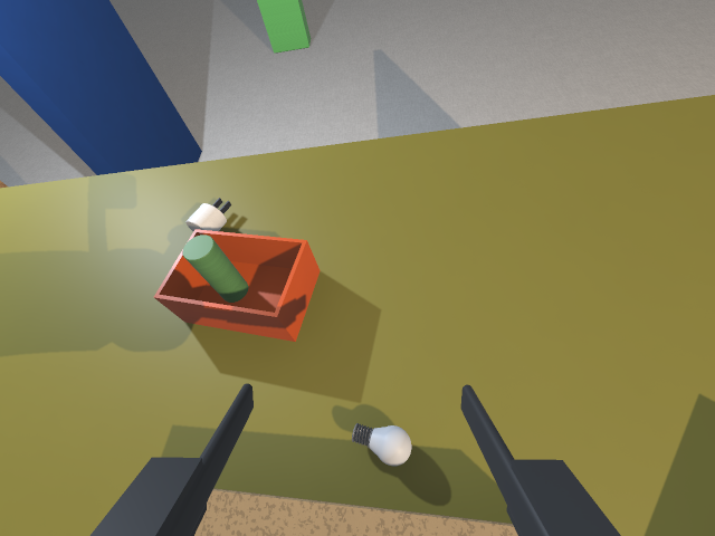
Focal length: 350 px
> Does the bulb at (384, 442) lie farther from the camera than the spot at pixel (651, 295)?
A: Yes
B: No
B
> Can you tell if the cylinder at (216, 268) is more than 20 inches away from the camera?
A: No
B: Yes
A
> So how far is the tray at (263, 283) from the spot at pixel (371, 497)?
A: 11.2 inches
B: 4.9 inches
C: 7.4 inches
C
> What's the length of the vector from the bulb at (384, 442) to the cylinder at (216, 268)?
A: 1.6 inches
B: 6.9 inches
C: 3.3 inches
B
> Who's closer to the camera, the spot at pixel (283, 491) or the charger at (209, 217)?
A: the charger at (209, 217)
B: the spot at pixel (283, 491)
B
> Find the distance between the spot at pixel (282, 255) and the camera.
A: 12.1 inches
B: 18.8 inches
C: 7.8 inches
A
